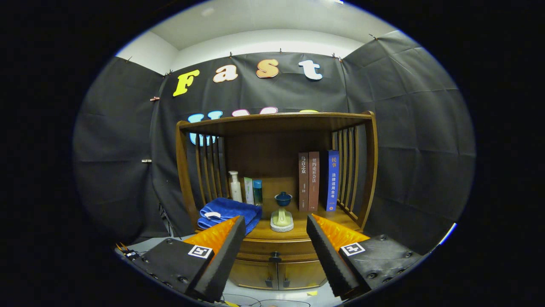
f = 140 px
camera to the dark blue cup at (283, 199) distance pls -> The depth is 55.5 cm.
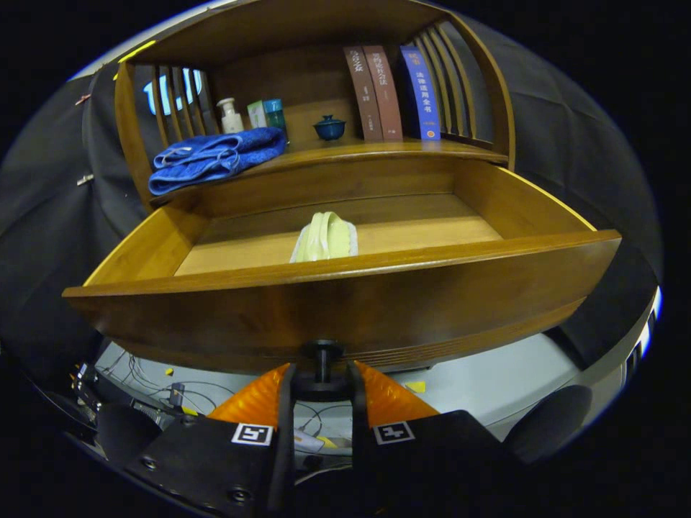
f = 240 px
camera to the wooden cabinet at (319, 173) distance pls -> The depth is 37.0 cm.
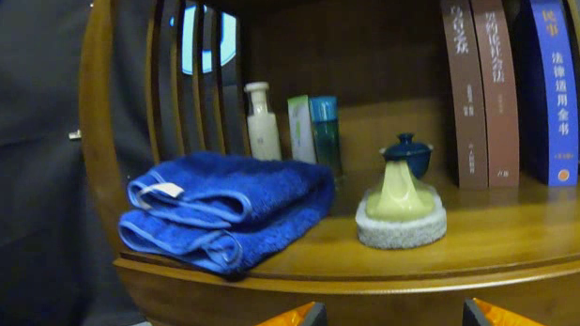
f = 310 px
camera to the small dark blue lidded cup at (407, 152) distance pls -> The depth is 36.5 cm.
